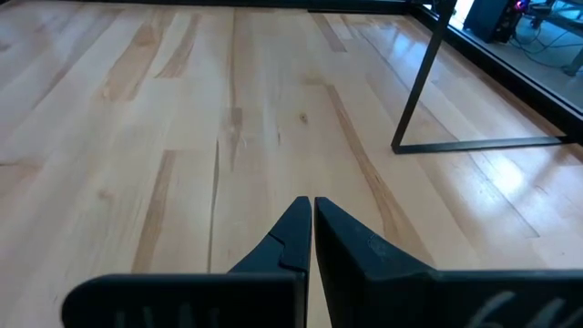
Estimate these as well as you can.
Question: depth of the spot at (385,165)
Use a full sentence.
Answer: Seen from the camera, the spot at (385,165) lies at a depth of 25.6 centimeters.

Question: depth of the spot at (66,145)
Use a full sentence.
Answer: Seen from the camera, the spot at (66,145) lies at a depth of 24.9 centimeters.

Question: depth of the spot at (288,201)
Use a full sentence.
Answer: Seen from the camera, the spot at (288,201) lies at a depth of 22.1 centimeters.

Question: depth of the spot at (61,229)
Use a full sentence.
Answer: Seen from the camera, the spot at (61,229) lies at a depth of 19.1 centimeters.

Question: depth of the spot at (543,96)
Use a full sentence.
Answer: Seen from the camera, the spot at (543,96) lies at a depth of 33.3 centimeters.

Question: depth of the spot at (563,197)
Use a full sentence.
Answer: Seen from the camera, the spot at (563,197) lies at a depth of 24.2 centimeters.

